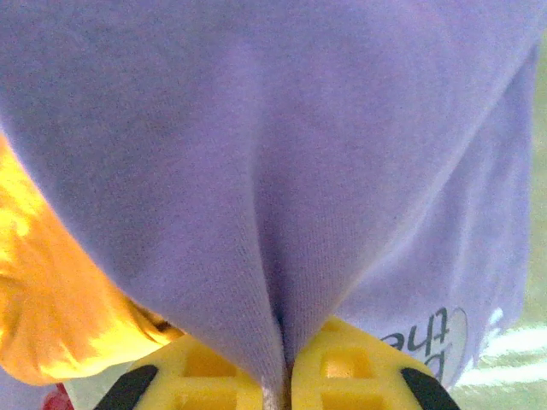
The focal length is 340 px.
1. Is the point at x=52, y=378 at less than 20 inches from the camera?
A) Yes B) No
A) Yes
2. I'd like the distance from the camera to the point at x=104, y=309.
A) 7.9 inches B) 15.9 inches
A) 7.9 inches
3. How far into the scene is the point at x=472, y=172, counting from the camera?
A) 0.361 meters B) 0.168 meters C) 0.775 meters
B) 0.168 meters
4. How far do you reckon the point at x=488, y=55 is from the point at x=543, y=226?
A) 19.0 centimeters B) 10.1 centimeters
B) 10.1 centimeters
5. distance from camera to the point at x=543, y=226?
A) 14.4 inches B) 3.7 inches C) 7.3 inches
C) 7.3 inches
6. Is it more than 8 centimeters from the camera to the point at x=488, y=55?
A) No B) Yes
B) Yes
